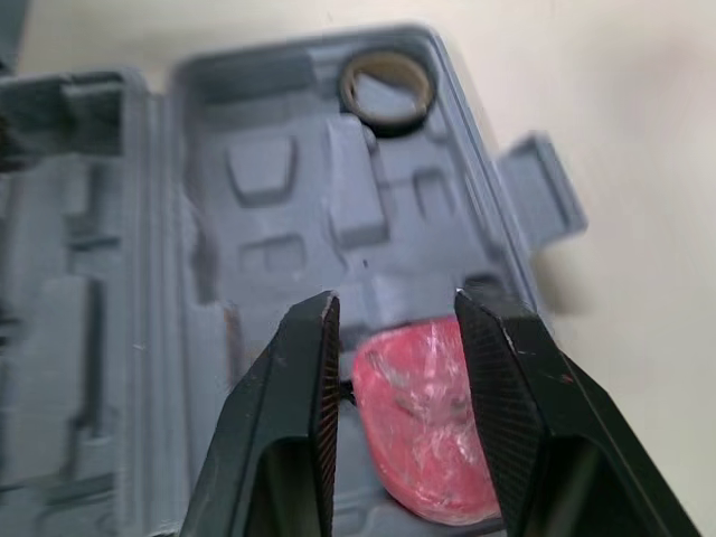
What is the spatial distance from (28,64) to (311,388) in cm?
25.1

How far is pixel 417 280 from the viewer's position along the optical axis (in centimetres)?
15.7

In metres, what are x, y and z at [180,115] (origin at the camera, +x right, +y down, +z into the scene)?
(-0.076, -0.065, 0.183)

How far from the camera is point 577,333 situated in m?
0.163

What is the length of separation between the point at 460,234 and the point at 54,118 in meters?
0.185

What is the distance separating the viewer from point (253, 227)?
0.563ft

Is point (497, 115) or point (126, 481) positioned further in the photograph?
point (497, 115)

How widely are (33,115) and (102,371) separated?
128mm

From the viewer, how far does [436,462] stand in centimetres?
12.3

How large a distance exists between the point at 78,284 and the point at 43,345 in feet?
0.075

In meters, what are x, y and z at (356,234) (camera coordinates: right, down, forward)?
(-0.001, -0.013, 0.163)

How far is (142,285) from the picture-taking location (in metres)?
0.147

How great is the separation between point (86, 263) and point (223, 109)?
88mm

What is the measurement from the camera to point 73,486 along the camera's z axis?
0.132 meters

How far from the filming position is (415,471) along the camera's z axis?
0.401ft

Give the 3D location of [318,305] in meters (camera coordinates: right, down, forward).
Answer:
(-0.008, 0.007, 0.082)

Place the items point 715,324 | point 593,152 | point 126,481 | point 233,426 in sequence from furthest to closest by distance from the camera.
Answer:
point 593,152
point 715,324
point 126,481
point 233,426

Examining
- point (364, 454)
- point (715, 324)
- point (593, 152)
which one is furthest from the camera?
point (593, 152)

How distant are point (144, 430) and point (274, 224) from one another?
8.5cm

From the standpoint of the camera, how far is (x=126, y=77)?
0.181 m

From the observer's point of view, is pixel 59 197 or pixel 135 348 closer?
pixel 135 348

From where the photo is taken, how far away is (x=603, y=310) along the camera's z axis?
0.549 ft
